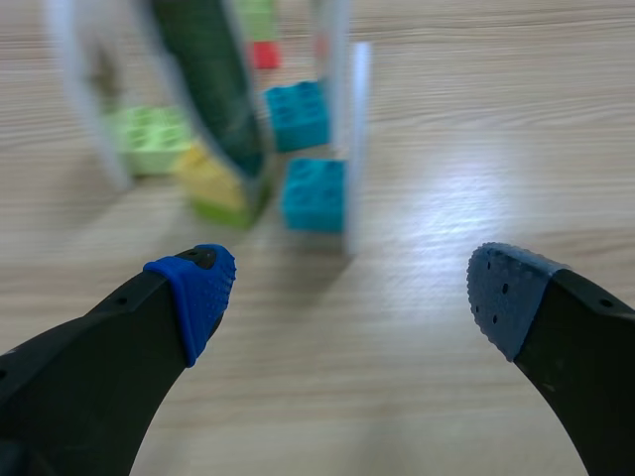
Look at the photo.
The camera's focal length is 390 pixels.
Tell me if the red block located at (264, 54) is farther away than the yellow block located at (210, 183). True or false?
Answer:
true
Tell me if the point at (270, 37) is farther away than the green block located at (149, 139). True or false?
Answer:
true
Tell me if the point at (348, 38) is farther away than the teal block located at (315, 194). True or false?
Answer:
true
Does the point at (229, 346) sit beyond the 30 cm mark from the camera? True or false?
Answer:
false
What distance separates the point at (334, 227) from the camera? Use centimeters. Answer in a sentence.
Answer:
The point at (334, 227) has a depth from the camera of 20.2 cm.
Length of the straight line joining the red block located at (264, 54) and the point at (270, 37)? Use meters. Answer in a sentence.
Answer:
The distance of the red block located at (264, 54) from the point at (270, 37) is about 0.013 m.
